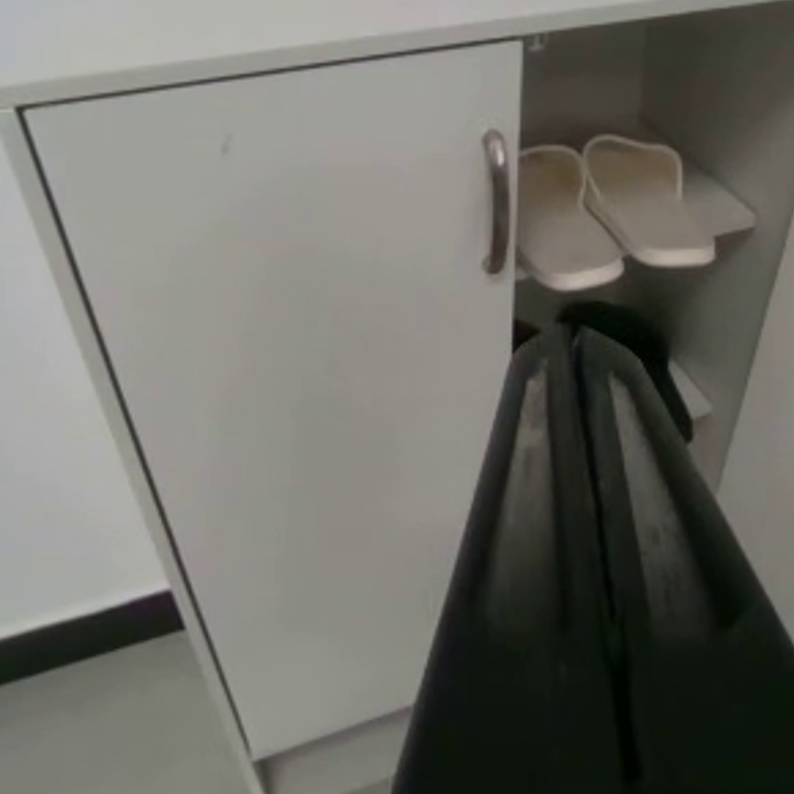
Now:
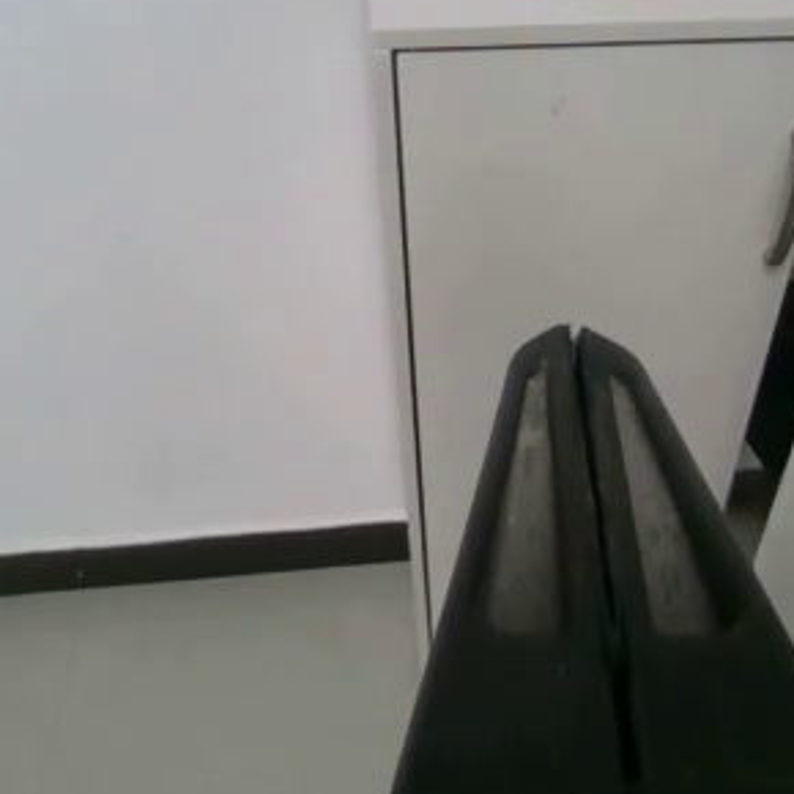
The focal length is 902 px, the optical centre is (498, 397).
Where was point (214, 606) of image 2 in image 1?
[1, 718]
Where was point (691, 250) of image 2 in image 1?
[405, 271]
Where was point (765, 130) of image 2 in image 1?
[452, 139]
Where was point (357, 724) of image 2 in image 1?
out of view
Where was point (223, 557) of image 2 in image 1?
[2, 662]
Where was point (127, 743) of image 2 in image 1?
out of view
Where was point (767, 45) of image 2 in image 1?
[433, 54]
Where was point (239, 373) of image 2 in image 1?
out of view
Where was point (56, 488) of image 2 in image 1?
out of view
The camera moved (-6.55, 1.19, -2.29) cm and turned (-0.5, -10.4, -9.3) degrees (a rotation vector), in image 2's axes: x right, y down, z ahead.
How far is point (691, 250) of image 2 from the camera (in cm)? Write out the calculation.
Same point in image 1: (405, 271)
Lens distortion: small
Corrected for the turn = (405, 271) rotated by (0.5, 10.4, 9.3) degrees = (591, 263)
Disparity in x = 591 − 691 = -100 px
Pixels from centre = 591 − 498 = 93 px
Depth = (focal length × move right − pixels from centre × move ahead) / disparity = (902 × (-6.55) − 93 × (-2.29)) / (-100) = (-5908.1 − (-212.97)) / (-100) = -5695.13 / (-100) = 57.0 cm
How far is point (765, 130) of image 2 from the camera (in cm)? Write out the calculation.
Same point in image 1: (452, 139)
Lens distortion: small
Corrected for the turn = (452, 139) rotated by (0.5, 10.4, 9.3) degrees = (660, 137)
Disparity in x = 660 − 765 = -105 px
Pixels from centre = 660 − 498 = 162 px
Depth = (focal length × move right − pixels from centre × move ahead) / disparity = (902 × (-6.55) − 162 × (-2.29)) / (-105) = (-5908.1 − (-370.98)) / (-105) = -5537.12 / (-105) = 52.7 cm
